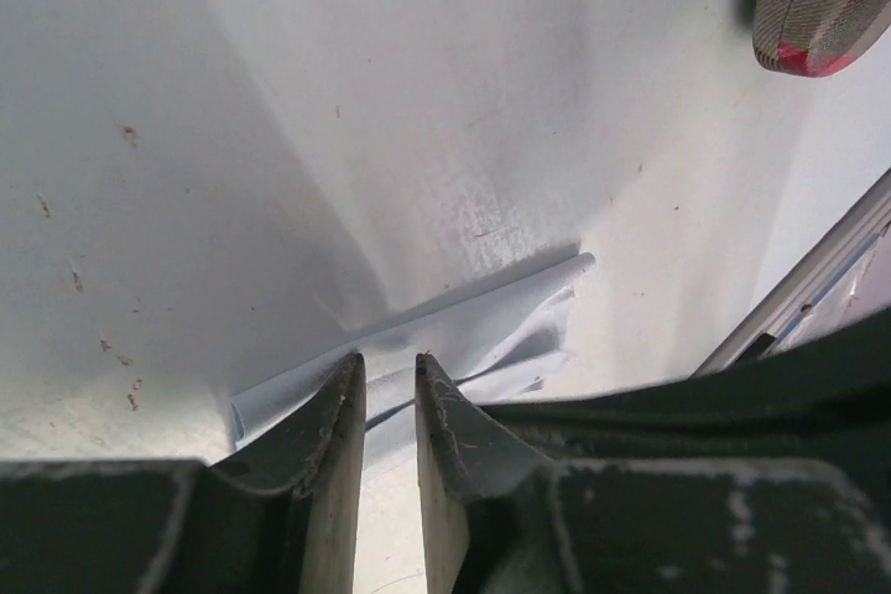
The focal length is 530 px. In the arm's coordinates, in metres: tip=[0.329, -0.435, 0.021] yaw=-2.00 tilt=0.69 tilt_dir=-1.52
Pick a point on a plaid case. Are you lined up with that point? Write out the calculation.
Plaid case: at (826, 30)
Going straight down, the gripper lands at: (374, 350)
Error right in the picture ≈ 0.144 m
Error up in the picture ≈ 0.076 m
Picture right, in the arm's axes = (cos(yaw), sin(yaw)) = (cos(-2.00), sin(-2.00)) = (-0.416, -0.909)
Picture up, in the arm's axes = (-sin(yaw), cos(yaw)) = (0.909, -0.416)
Move = error right × picture right + error up × picture up = 0.144 × (-0.416, -0.909) + 0.076 × (0.909, -0.416) = (0.009, -0.163) m
New position = tip + move = (0.329, -0.435) + (0.009, -0.163) = (0.338, -0.598) m
Length of the move = √(0.009² + (-0.163)²) = 0.163 m
Lined up (within 0.02 m)? 0.163 ≥ 0.02, so no
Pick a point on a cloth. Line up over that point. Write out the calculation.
Cloth: at (486, 327)
Going straight down, the gripper lands at: (374, 350)
Error right in the picture ≈ 0.044 m
Error up in the picture ≈ -0.010 m (as if seen from straight overhead; perspective puts the point's pixel above the landing spot)
Picture right, in the arm's axes = (cos(yaw), sin(yaw)) = (cos(-2.00), sin(-2.00)) = (-0.416, -0.909)
Picture up, in the arm's axes = (-sin(yaw), cos(yaw)) = (0.909, -0.416)
Move = error right × picture right + error up × picture up = 0.044 × (-0.416, -0.909) + (-0.010) × (0.909, -0.416) = (-0.027, -0.036) m
New position = tip + move = (0.329, -0.435) + (-0.027, -0.036) = (0.302, -0.471) m
Length of the move = √((-0.027)² + (-0.036)²) = 0.045 m
Lined up to begin with (within 0.02 m)? 0.045 ≥ 0.02, so no
